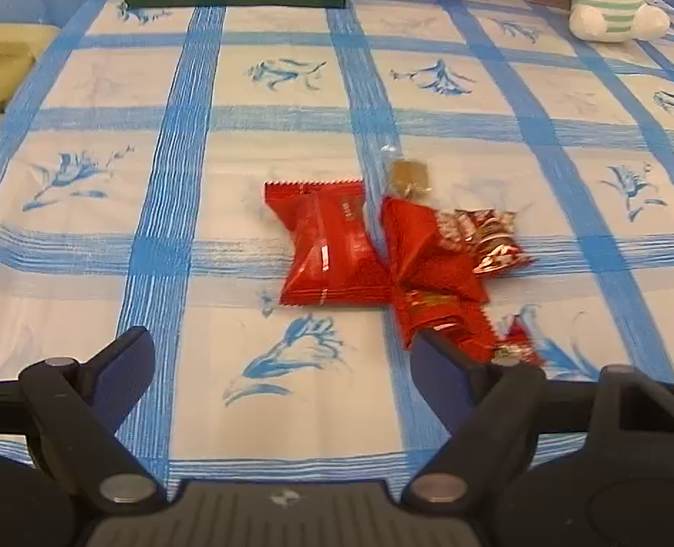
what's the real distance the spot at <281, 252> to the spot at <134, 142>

12.1 cm.

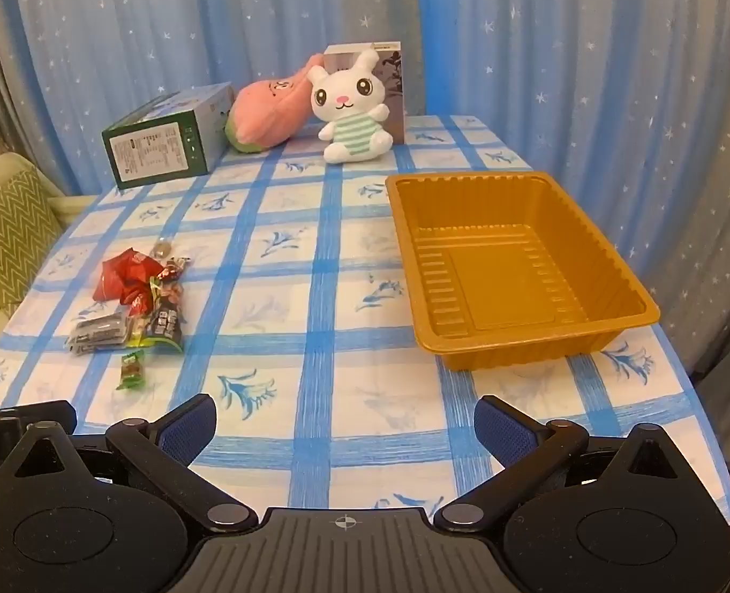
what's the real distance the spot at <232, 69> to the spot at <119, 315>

79.9 cm.

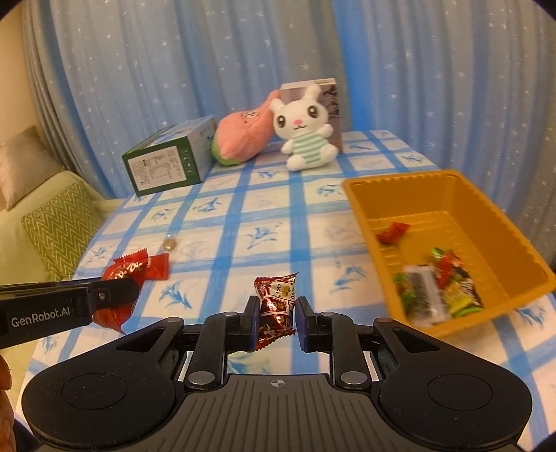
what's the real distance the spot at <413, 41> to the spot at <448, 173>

50.5 cm.

